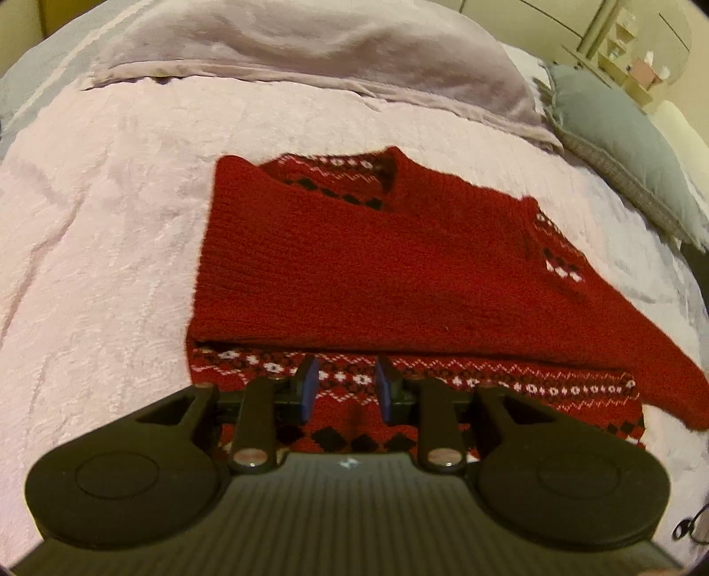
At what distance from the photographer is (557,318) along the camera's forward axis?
0.851 ft

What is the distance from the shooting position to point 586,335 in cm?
25.9

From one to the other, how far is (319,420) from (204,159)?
0.25 m

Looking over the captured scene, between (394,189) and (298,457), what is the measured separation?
0.24 metres

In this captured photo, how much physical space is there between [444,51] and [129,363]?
1.683 feet

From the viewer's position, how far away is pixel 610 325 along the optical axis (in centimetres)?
27.9

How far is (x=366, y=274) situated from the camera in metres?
0.23

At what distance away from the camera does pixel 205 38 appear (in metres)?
0.31

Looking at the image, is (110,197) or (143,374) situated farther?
(110,197)

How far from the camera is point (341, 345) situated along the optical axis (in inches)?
8.03

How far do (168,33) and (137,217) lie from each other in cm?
29.9

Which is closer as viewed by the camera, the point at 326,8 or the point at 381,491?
the point at 381,491

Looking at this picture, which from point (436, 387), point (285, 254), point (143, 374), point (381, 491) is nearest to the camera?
point (381, 491)

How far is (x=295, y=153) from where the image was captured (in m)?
0.30

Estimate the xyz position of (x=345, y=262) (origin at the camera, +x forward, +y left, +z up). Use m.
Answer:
(0.230, 0.006, 0.018)

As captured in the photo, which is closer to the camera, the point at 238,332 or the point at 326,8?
the point at 238,332

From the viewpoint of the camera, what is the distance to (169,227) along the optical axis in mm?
233

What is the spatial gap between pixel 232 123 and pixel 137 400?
27.4 centimetres

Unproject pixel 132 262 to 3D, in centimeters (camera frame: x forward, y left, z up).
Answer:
(21.0, 16.7, 2.0)

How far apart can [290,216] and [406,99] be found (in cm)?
29.1

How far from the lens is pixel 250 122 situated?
0.30 meters

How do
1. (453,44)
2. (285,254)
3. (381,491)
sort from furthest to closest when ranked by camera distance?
(453,44) → (285,254) → (381,491)

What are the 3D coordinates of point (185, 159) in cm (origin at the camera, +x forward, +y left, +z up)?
(26.4, 15.7, 12.0)
